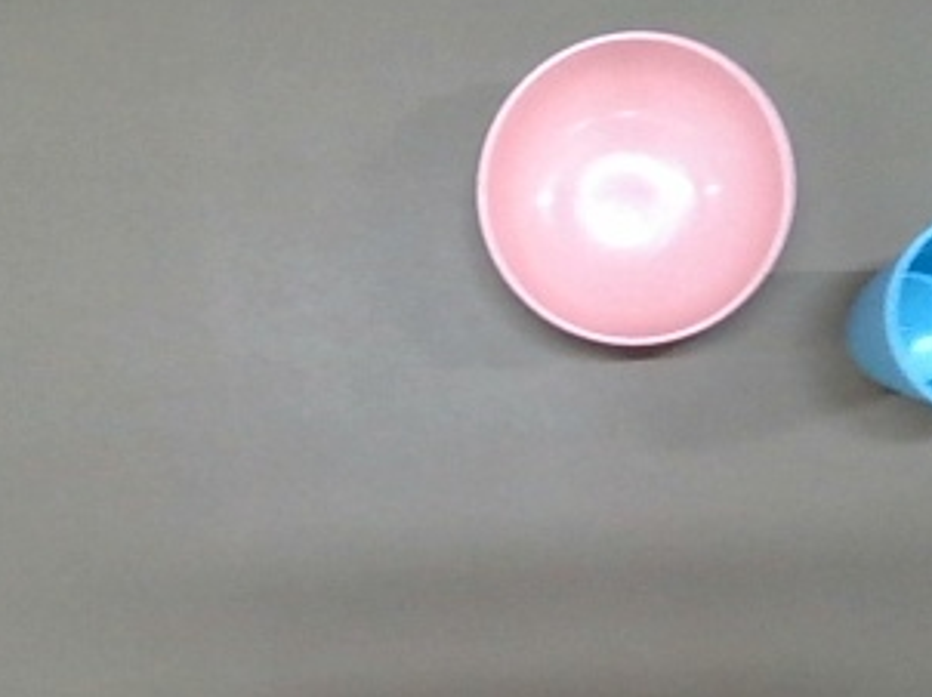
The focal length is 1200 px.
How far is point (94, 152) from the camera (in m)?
0.596
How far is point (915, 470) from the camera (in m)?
0.572
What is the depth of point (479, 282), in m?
0.584
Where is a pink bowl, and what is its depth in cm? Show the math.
Pixel: (637, 161)
Edge pixels: (479, 188), (794, 188)
Size in the image = 794 − 479 = 315 px
Real size ≈ 13.9 cm
Depth = focal length × real size ÷ size in the image = 1200 × 13.9 ÷ 315 = 53.0 cm
